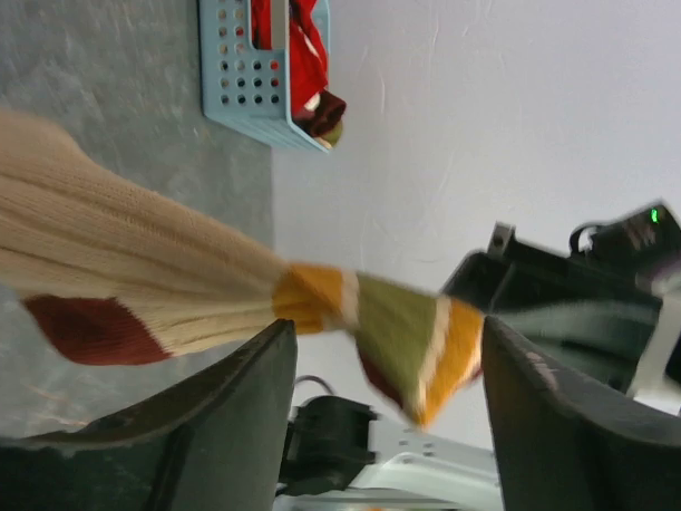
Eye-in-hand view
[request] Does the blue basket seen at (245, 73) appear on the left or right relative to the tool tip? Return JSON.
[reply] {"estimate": "left"}
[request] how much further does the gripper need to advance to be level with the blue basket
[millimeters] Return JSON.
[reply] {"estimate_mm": 333}
